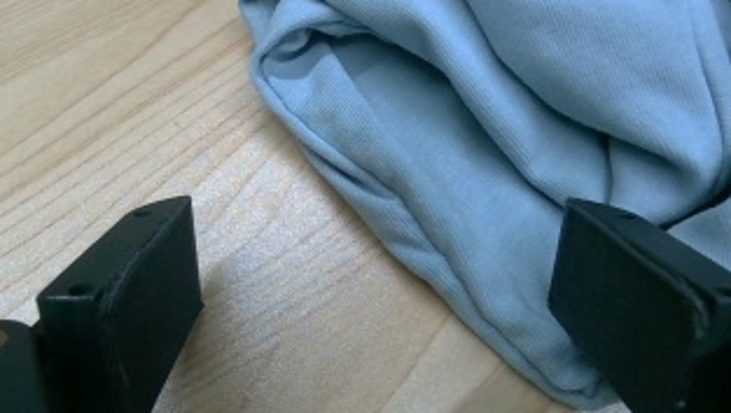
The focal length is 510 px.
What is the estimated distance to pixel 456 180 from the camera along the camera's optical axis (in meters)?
0.109

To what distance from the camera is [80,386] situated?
6.1 centimetres

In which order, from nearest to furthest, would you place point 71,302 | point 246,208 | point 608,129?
point 71,302
point 608,129
point 246,208

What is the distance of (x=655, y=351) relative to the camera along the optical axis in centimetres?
6.8

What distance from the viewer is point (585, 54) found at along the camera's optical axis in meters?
0.099

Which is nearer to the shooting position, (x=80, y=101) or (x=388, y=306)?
(x=388, y=306)

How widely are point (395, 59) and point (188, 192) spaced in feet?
0.181

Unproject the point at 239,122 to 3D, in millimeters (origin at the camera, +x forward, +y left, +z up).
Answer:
(125, 31, 21)

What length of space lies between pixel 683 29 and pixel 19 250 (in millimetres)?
139

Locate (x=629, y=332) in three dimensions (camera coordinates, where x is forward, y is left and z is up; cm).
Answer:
(7.3, -3.7, -1.8)

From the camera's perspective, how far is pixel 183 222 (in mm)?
83

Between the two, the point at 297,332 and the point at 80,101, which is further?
the point at 80,101

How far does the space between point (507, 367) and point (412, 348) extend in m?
0.019

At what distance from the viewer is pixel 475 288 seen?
0.328 feet

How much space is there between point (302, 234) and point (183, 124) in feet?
0.140

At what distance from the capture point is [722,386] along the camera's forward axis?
0.063 meters

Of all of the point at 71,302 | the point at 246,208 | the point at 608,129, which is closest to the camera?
the point at 71,302

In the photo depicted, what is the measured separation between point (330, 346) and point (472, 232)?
0.037m

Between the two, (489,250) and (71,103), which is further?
(71,103)

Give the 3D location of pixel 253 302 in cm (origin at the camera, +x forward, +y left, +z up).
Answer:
(10.2, 2.3, -2.0)

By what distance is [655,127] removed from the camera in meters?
0.089

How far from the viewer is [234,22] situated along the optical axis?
142 millimetres

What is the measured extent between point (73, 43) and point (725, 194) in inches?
6.12
